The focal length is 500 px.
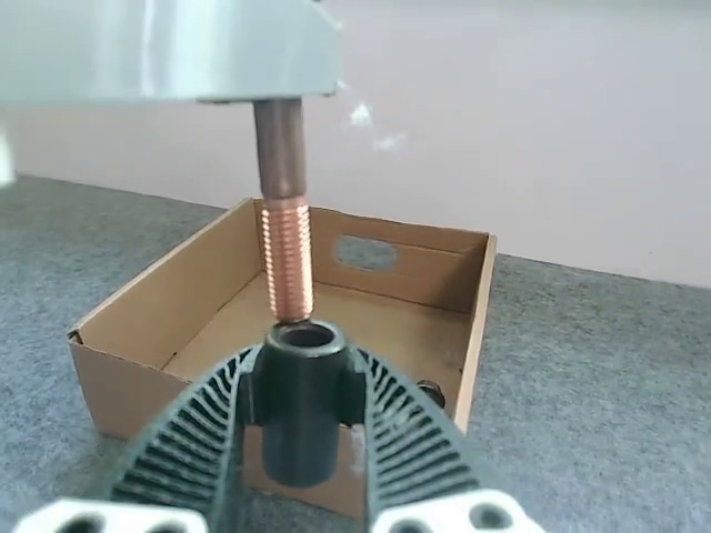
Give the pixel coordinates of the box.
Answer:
(479, 299)

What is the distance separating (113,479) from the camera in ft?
0.257

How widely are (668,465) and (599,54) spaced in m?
0.276

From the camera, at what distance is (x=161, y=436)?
0.294ft

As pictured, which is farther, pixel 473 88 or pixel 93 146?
pixel 93 146

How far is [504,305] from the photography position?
39.8 cm

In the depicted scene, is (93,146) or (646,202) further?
(93,146)

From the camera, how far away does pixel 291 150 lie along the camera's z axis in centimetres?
10.3

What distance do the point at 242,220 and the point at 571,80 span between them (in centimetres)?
26.4

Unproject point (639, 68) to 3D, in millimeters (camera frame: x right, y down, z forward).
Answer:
(195, -142, 358)

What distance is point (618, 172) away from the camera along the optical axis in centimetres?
39.7

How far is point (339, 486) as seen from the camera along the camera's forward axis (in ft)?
0.729

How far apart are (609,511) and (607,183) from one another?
0.257 m

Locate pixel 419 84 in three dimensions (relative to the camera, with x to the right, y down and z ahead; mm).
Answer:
(44, -151, 415)

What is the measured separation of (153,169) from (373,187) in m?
0.248

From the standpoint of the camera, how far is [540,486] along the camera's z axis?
0.253 m

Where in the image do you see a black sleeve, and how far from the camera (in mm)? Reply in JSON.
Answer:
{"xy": [301, 414], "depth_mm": 113}

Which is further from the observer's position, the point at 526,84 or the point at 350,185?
the point at 350,185

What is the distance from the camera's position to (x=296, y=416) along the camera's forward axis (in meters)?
0.113
